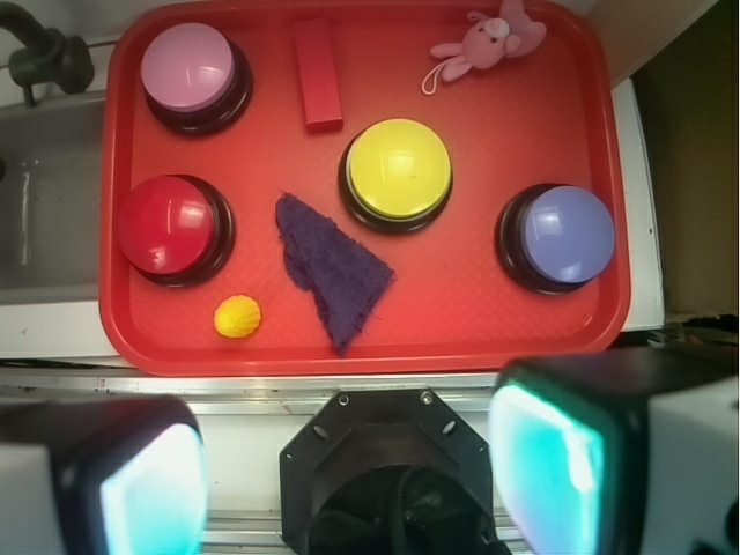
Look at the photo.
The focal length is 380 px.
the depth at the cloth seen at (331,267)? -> 27.9 cm.
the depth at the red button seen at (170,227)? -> 26.4 cm.
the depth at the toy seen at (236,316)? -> 26.3 cm.
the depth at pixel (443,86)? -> 31.1 cm.
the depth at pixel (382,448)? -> 23.0 cm.
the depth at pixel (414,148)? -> 27.2 cm.
